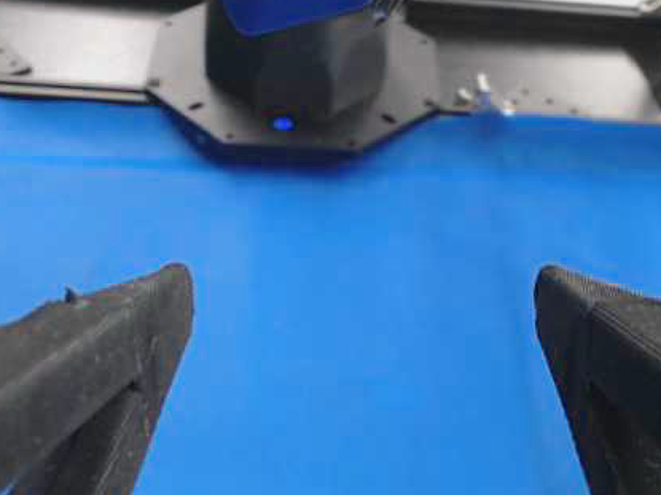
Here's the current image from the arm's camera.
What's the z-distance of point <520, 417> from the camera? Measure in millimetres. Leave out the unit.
535

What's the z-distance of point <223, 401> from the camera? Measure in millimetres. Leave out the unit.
529

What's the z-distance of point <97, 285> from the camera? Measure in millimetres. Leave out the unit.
580

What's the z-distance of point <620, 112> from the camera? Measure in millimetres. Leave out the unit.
744

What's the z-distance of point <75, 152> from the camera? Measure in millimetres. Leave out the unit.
660

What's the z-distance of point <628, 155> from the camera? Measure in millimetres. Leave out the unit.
689

